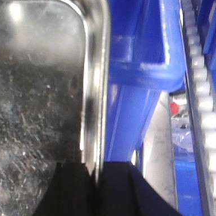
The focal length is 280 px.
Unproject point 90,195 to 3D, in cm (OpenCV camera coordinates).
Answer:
(-0.6, 3.1, 9.8)

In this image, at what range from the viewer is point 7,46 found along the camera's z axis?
0.172m

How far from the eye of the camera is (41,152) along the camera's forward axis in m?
0.161

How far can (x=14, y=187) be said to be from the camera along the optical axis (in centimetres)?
15.7

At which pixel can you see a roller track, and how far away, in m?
[211, 148], 0.383 m

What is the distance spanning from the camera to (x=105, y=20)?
168mm

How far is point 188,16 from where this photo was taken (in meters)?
0.640

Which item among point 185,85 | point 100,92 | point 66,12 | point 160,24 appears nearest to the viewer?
point 100,92

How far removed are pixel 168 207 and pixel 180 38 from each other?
0.182m

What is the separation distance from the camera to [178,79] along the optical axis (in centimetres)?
21.6

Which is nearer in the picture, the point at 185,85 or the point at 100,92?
the point at 100,92

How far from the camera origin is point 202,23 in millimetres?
559

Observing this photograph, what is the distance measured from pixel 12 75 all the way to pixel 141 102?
0.417ft

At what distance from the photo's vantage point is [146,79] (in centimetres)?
21.7

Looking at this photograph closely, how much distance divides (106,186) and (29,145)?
2.99 inches

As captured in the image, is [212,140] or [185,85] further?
[185,85]

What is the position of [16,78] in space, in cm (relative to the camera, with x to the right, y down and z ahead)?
(-5.6, -1.8, 16.8)
